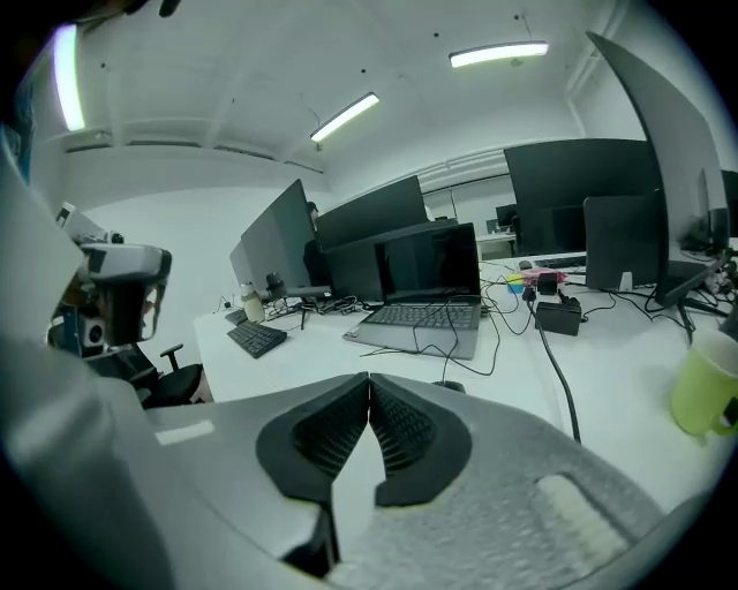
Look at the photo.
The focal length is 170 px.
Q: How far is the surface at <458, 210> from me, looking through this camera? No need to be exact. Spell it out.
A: Two hundred seventy-six centimetres
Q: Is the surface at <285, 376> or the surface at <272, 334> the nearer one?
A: The surface at <285, 376>
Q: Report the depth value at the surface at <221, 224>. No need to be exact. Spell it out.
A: Two hundred one centimetres
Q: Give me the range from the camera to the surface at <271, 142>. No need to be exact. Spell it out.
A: Two hundred forty centimetres
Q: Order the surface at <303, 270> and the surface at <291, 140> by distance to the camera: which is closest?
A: The surface at <303, 270>
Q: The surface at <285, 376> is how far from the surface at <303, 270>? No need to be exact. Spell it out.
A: Thirty-three centimetres
